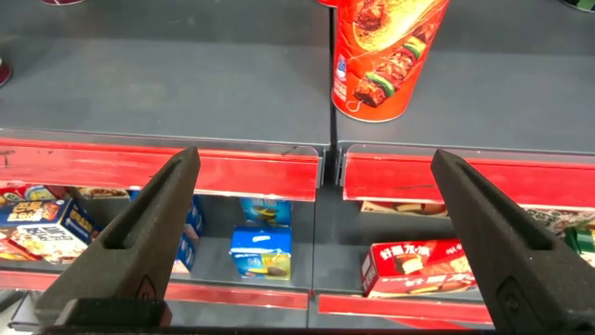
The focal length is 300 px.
Give the pixel coordinates of a red can.

381,56

From the camera, how far is the surface at 585,165 (centimetres)? Leave out the unit.

21.9

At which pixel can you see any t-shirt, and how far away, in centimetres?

no t-shirt in this image

